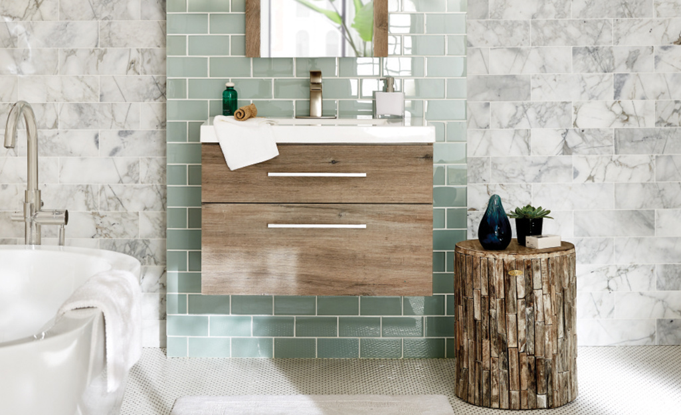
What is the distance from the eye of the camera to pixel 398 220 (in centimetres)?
234

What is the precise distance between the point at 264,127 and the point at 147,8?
1.11 meters

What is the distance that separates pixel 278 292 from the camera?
2.38 metres

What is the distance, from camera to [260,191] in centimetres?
233

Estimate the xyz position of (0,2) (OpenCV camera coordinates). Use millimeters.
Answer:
(-1677, -1011, 2910)

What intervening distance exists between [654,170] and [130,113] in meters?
2.65

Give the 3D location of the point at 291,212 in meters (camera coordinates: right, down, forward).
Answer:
(-0.19, 0.02, 2.34)

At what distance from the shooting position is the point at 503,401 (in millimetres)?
2293

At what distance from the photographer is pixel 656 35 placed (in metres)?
2.93

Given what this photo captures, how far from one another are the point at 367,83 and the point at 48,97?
1.59 meters

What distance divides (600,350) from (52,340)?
8.73 ft

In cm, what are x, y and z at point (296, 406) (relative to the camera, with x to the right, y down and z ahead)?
(-17, 79, 234)

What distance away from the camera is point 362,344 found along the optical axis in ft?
9.47

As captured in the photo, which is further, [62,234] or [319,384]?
[319,384]

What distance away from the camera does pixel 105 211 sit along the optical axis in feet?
9.77

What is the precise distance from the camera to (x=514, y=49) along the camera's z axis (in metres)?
2.94

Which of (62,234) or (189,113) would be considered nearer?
(62,234)

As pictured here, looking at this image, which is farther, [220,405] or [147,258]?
[147,258]

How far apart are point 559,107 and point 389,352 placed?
1491mm

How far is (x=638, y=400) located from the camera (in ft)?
7.82

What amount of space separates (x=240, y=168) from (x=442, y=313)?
1.25m
